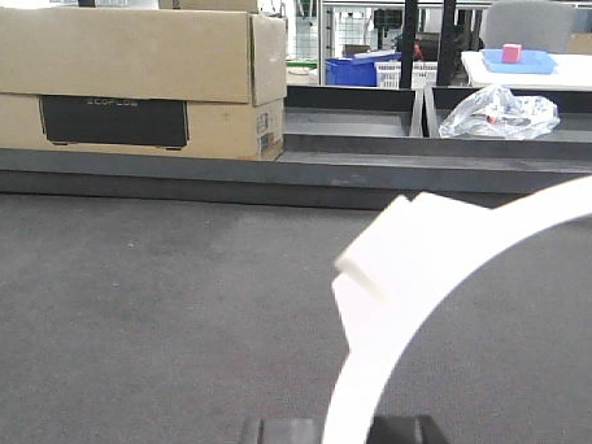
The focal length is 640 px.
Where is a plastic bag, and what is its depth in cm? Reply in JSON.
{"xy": [495, 113], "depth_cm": 174.9}
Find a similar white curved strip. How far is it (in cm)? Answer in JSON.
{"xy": [548, 209], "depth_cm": 11.6}
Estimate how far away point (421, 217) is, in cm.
13.2
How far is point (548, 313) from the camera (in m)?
0.789
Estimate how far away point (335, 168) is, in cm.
102.8
